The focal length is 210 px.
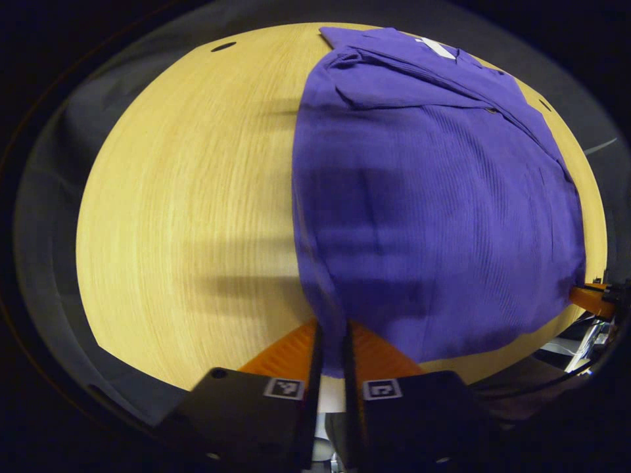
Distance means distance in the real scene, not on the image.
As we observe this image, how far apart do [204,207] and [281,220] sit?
0.215 feet

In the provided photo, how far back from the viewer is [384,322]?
0.13m

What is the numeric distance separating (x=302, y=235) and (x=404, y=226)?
0.07 m

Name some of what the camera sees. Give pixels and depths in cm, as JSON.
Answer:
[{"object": "purple garment", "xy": [430, 197], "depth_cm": 13.7}, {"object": "round wooden table", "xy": [186, 197], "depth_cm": 15.0}]

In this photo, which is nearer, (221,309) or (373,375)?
(373,375)

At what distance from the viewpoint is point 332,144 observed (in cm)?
14.9

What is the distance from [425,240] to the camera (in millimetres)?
135

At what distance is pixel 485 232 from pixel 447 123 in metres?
0.12

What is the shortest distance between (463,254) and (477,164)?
9.6 cm

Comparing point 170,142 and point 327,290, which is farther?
point 170,142

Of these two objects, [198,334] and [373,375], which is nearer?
[373,375]

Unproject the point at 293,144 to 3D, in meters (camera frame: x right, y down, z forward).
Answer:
(-0.018, -0.081, 0.149)

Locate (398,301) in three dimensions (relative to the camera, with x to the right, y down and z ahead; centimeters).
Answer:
(5.8, 5.1, 13.2)

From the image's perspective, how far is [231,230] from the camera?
14.5 centimetres

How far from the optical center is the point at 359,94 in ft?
0.48

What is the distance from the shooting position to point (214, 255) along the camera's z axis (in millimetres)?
145

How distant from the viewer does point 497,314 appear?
0.385 feet

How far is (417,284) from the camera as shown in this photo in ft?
0.43
